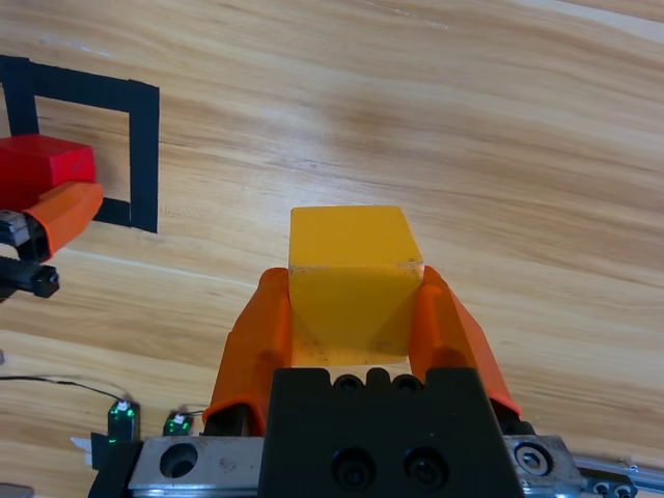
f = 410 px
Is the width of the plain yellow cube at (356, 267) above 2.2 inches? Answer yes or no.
no
